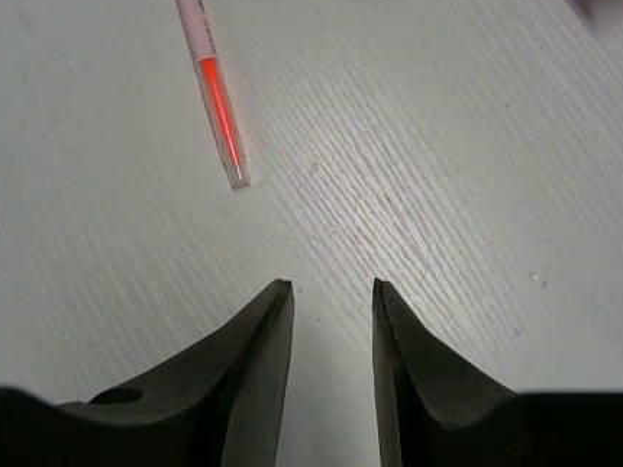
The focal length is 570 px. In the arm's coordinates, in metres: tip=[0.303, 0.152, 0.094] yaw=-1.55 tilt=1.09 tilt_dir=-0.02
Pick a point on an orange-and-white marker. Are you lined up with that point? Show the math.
Orange-and-white marker: pixel (189, 2)
Where the gripper would land, going straight down: (322, 312)
Error right in the image: about -0.060 m
Error up in the image: about 0.131 m
Image right, in the arm's axes = (cos(yaw), sin(yaw)) = (cos(-1.55), sin(-1.55)) = (0.021, -1.000)
Image up, in the arm's axes = (-sin(yaw), cos(yaw)) = (1.000, 0.021)
Move = error right * image right + error up * image up = -0.060 * (0.021, -1.000) + 0.131 * (1.000, 0.021) = (0.130, 0.063) m
Target = tip + move = (0.303, 0.152) + (0.130, 0.063) = (0.433, 0.215) m
Length of the move = sqrt(0.130^2 + 0.063^2) = 0.144 m
Lined up (within 0.02 m)? 0.144 >= 0.02, so no
